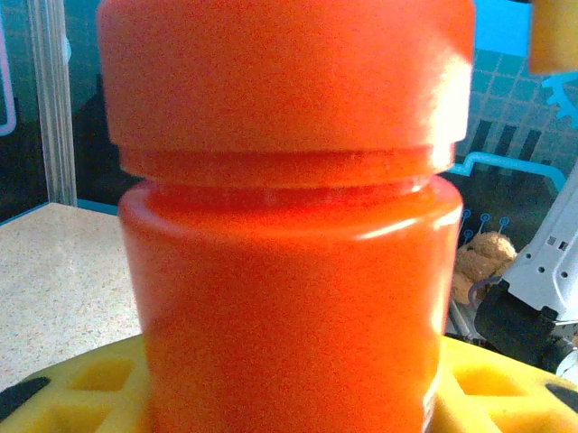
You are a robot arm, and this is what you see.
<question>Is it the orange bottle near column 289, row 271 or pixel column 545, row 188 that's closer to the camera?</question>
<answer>The orange bottle near column 289, row 271</answer>
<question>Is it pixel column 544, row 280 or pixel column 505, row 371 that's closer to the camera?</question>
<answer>Pixel column 505, row 371</answer>
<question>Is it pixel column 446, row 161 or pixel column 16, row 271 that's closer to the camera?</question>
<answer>Pixel column 446, row 161</answer>
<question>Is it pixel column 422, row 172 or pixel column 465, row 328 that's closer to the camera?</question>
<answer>Pixel column 422, row 172</answer>
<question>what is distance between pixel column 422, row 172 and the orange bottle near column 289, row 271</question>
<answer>0.9 inches</answer>
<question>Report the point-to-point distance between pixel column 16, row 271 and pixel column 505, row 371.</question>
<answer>23.8 inches</answer>
